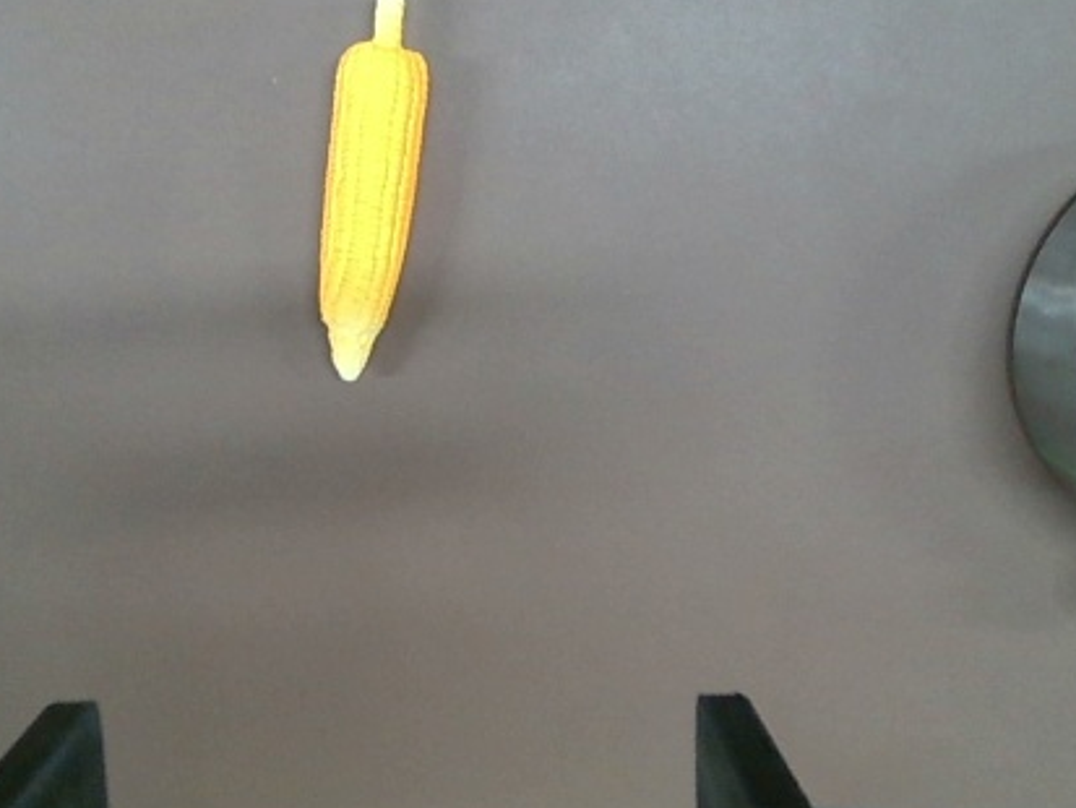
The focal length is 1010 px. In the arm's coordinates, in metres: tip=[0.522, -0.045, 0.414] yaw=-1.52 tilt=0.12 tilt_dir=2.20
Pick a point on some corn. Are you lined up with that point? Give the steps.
Corn: at (379, 76)
Spot straight below the gripper: (517, 314)
Gap right in the image ~ -0.068 m
Gap up in the image ~ 0.130 m
Image right, in the arm's axes = (cos(yaw), sin(yaw)) = (cos(-1.52), sin(-1.52)) = (0.051, -0.999)
Image up, in the arm's axes = (-sin(yaw), cos(yaw)) = (0.999, 0.051)
Move = gap right * image right + gap up * image up = -0.068 * (0.051, -0.999) + 0.130 * (0.999, 0.051) = (0.126, 0.075) m
Target = tip + move = (0.522, -0.045) + (0.126, 0.075) = (0.648, 0.030) m
Distance to move = sqrt(0.126**2 + 0.075**2) = 0.147 m
Lined up (within 0.02 m)? 0.147 >= 0.02, so no
